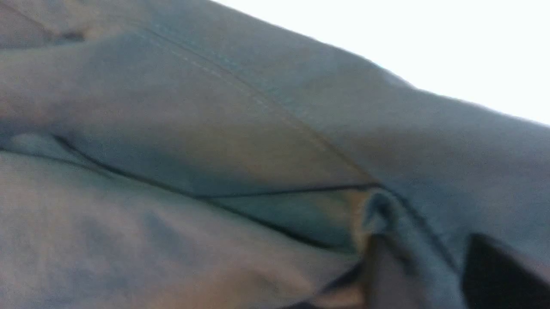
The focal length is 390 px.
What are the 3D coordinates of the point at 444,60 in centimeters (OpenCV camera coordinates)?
(6.2, -3.9, 15.1)

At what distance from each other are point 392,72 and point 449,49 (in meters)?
0.022

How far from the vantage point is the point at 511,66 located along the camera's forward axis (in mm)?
148

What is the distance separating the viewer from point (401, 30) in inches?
6.01

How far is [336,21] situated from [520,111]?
78 millimetres

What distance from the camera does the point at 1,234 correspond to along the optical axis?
18.6 cm

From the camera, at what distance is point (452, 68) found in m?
0.151

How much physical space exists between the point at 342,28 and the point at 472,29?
0.049 m

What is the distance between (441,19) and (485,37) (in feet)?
0.058

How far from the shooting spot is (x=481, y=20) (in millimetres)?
148

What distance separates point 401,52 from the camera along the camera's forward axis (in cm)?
15.4

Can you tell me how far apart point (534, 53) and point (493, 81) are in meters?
0.018

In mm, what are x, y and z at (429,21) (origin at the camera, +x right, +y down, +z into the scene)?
(56, -54, 151)

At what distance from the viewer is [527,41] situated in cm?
14.6

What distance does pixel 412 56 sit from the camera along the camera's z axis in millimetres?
153

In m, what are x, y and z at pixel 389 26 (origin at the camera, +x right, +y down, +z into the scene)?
(0.042, -0.053, 0.153)

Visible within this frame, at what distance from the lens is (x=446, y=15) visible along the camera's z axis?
0.150m
